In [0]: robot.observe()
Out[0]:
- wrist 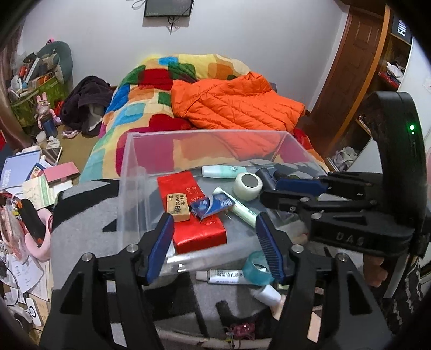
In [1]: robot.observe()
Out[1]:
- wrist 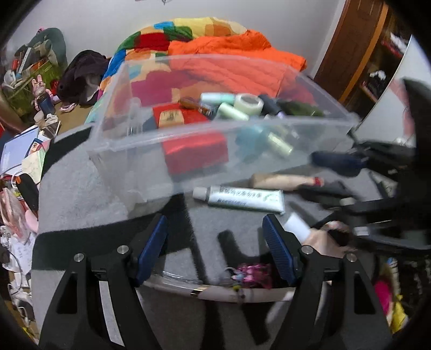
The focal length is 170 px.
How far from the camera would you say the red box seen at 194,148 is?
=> 98 mm
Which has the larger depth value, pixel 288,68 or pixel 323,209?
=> pixel 288,68
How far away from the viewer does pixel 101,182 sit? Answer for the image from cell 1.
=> 131 mm
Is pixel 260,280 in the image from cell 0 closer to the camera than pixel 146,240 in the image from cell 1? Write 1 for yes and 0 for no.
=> 0
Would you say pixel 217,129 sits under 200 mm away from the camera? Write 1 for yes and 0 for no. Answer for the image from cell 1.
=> 1
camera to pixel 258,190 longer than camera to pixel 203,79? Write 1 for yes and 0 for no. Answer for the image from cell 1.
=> 0
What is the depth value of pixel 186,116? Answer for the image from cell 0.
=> 503 mm
